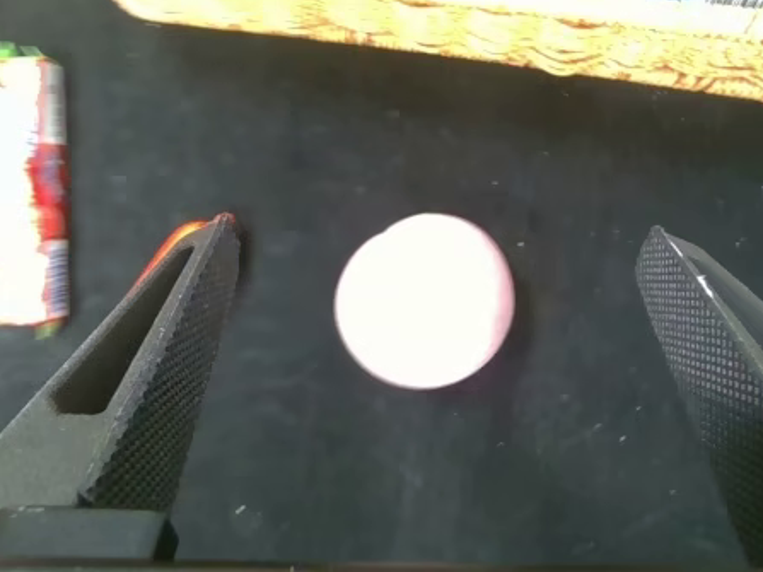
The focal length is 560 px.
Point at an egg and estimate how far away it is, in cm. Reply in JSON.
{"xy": [425, 299], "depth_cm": 21.4}
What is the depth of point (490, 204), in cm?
24.0
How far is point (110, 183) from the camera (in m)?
0.273
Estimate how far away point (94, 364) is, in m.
0.089
